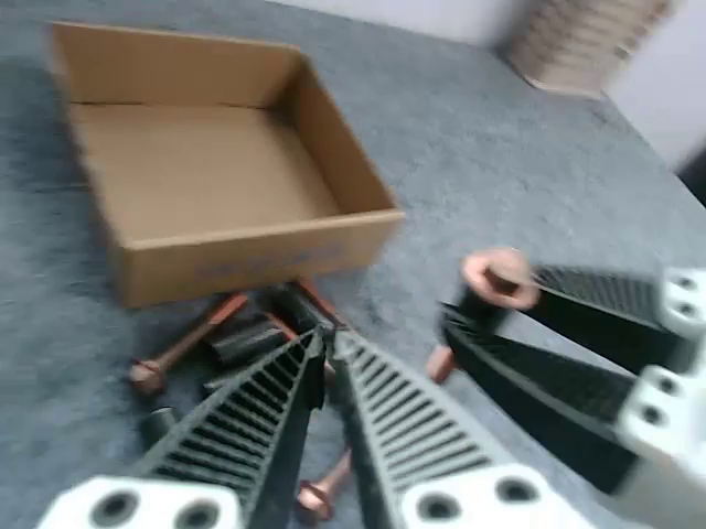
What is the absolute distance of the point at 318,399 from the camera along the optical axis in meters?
0.121

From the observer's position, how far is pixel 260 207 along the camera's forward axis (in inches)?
12.36

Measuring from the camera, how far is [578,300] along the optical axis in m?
0.157

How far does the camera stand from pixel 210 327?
24.6 centimetres

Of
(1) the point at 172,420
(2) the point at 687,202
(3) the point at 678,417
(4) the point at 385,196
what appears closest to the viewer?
(3) the point at 678,417

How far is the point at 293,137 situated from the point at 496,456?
31.9 centimetres

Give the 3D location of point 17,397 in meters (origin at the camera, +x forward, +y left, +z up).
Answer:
(0.204, 0.137, -0.054)

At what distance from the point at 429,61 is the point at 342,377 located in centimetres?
49.1

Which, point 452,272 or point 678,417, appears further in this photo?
point 452,272

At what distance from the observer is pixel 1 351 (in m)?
0.212

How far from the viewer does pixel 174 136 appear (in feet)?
1.057

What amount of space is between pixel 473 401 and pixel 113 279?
0.208 m

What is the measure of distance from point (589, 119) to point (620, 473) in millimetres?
575

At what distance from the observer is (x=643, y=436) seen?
0.117 m

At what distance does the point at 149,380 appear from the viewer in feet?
0.702

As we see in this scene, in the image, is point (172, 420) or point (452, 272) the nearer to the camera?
point (172, 420)

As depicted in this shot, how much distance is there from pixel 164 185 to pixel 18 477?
0.167m

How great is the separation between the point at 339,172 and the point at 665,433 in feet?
0.830

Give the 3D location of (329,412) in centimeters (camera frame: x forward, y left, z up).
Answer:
(25.2, 1.2, -7.5)

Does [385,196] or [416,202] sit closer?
[385,196]

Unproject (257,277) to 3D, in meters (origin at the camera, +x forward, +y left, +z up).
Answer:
(0.268, 0.051, -0.007)

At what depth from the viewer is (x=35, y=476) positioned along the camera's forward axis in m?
0.191

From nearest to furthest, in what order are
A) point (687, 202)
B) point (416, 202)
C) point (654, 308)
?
point (654, 308) → point (416, 202) → point (687, 202)
